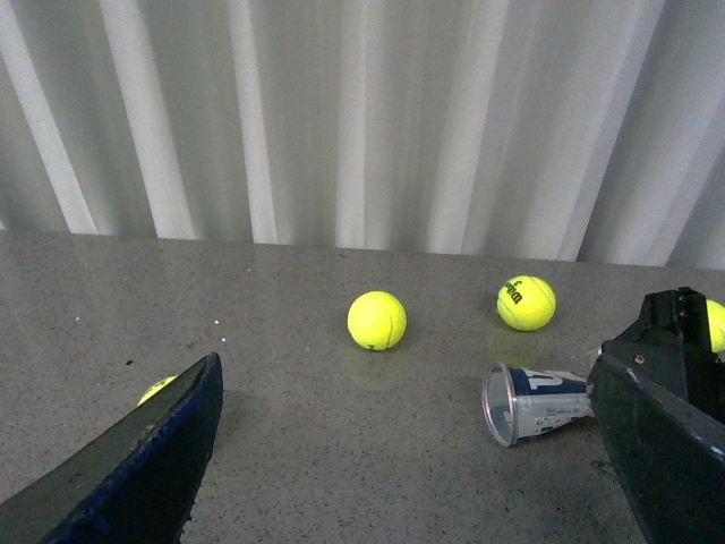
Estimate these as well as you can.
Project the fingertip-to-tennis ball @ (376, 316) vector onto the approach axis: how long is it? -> 13.1 inches more.
